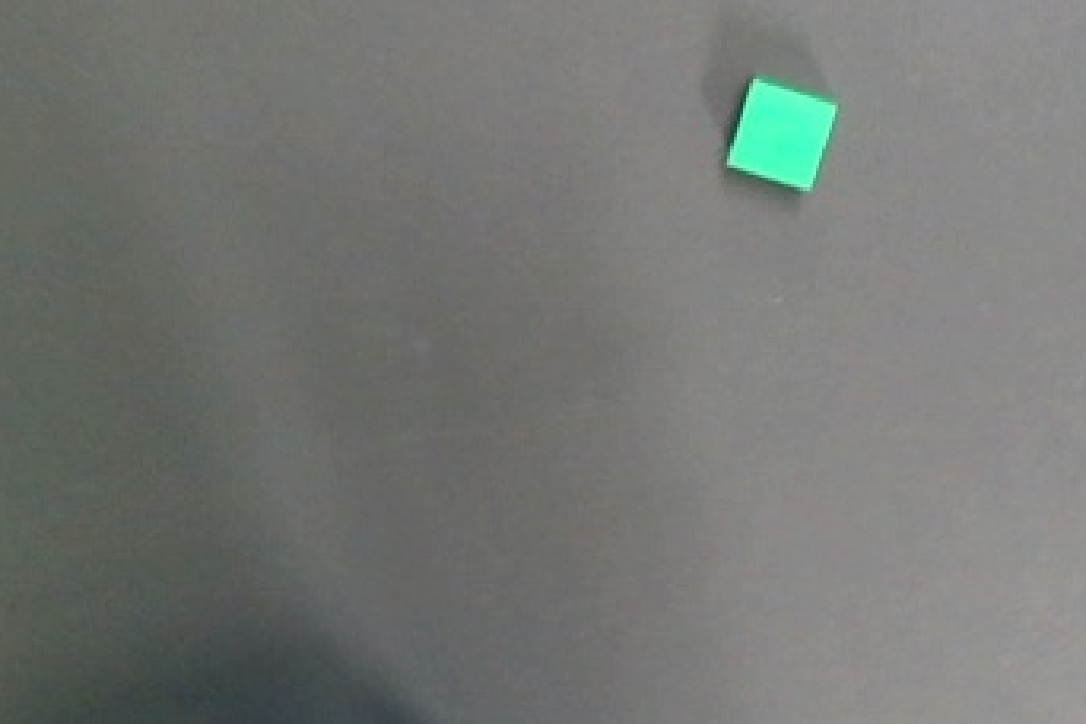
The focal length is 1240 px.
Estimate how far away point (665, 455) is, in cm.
55.8
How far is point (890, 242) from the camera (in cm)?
52.2
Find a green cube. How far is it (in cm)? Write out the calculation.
Pixel: (789, 125)
Edge pixels: (767, 180), (797, 90)
Apparent size = √((797 - 767)² + (180 - 90)²) = 95 px
Real size ≈ 3.7 cm
Distance = focal length × real size / apparent size = 1240 × 3.7 / 95 = 48.3 cm
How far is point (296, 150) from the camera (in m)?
0.527
